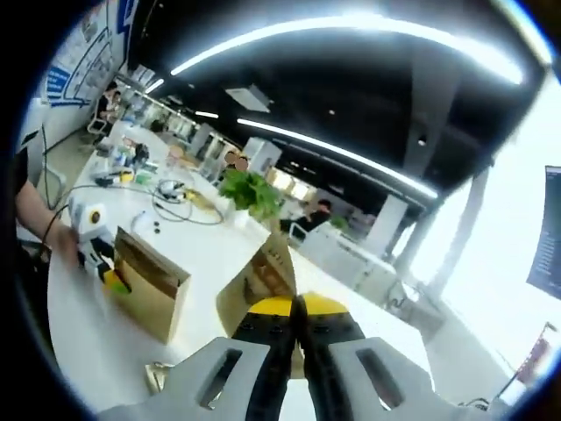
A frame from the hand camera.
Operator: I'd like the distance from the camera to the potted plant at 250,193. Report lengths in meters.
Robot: Roughly 0.912 m
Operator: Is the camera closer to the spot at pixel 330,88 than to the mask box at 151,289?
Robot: Nope
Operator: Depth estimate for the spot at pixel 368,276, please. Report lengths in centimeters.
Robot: Roughly 267.6 cm
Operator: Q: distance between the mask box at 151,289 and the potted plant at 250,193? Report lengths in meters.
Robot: Roughly 0.763 m
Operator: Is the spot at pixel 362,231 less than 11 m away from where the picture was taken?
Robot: Yep
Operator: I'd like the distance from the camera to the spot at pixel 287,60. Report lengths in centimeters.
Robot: Roughly 214.5 cm
